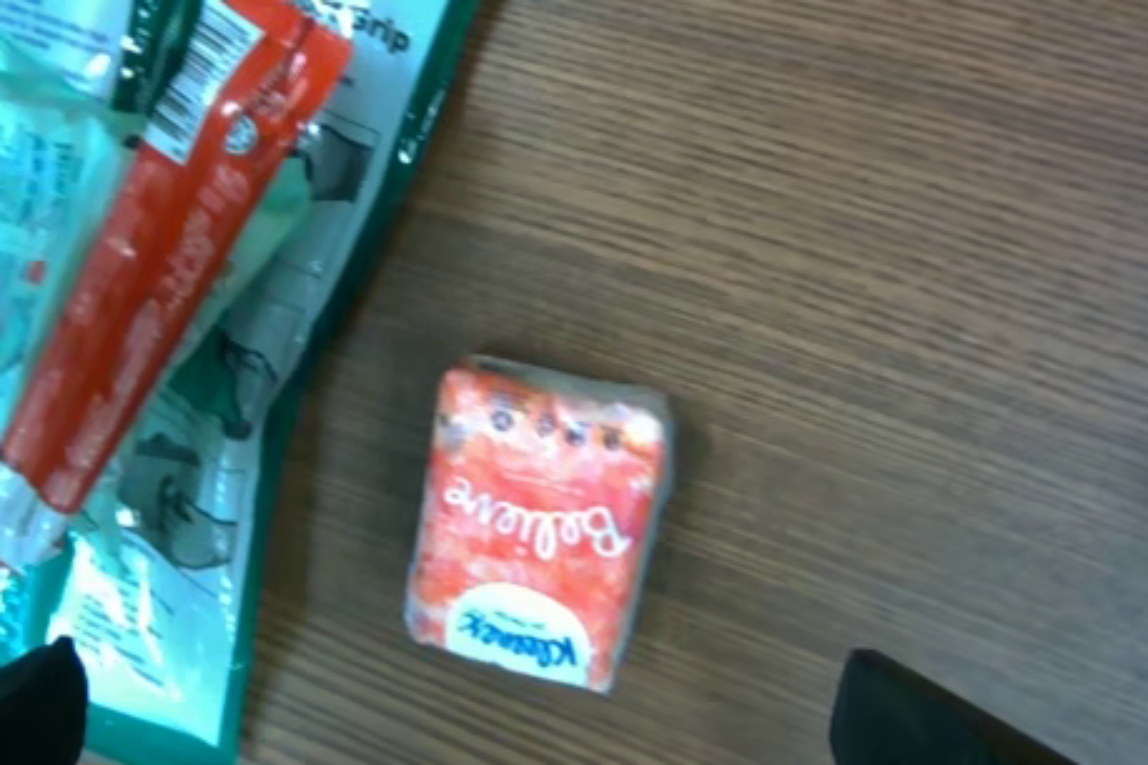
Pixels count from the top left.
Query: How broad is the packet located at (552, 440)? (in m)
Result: Roughly 0.06 metres
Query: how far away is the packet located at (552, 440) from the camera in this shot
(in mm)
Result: Roughly 185 millimetres
